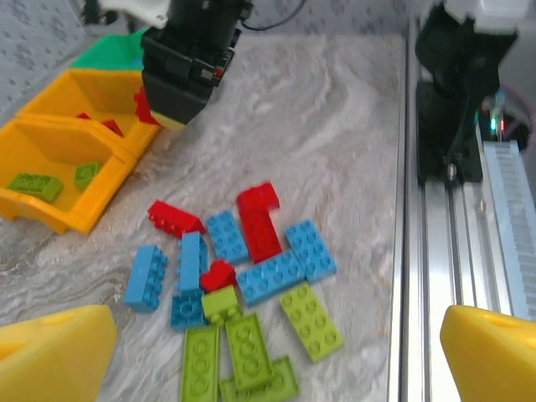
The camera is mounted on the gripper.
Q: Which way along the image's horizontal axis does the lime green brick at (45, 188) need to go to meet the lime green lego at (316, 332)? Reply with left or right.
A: right
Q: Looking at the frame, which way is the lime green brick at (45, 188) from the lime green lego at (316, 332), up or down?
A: up
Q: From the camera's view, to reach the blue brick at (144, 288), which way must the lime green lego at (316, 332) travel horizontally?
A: left
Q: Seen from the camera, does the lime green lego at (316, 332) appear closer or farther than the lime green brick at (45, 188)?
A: closer
